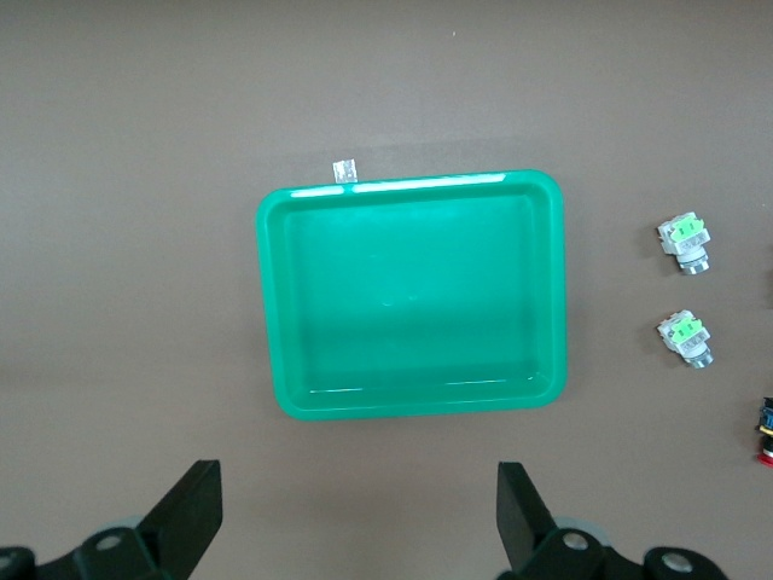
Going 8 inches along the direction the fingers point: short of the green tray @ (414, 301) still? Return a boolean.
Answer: True
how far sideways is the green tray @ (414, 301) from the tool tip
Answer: Right: 0.038 meters
